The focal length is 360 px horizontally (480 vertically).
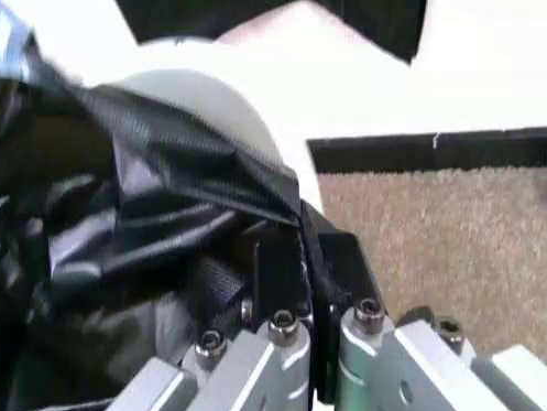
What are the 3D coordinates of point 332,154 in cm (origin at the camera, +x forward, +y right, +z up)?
(52.0, 8.4, 5.4)

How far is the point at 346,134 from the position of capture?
493mm

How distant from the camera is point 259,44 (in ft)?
1.38

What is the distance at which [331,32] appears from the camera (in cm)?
39.3

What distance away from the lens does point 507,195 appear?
1.483ft

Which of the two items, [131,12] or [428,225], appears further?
[428,225]

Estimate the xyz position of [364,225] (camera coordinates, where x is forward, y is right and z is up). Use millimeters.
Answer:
(501, 126, -21)

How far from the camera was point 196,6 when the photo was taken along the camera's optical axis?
0.35 metres

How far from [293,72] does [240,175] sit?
0.32 m

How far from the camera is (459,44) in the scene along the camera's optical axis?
367mm

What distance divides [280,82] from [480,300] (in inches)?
12.08

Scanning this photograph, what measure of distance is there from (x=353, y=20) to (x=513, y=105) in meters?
0.20

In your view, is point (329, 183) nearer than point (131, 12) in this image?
No

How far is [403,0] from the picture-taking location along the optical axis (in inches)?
11.29

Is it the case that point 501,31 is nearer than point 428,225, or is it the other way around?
point 501,31

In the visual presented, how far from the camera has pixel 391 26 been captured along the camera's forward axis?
0.31m

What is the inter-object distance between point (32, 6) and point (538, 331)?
641 millimetres

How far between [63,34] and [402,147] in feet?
1.48

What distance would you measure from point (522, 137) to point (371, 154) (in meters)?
0.17

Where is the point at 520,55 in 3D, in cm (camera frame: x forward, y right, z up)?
(36.0, 24.1, 10.9)

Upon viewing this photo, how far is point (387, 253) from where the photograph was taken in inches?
18.83
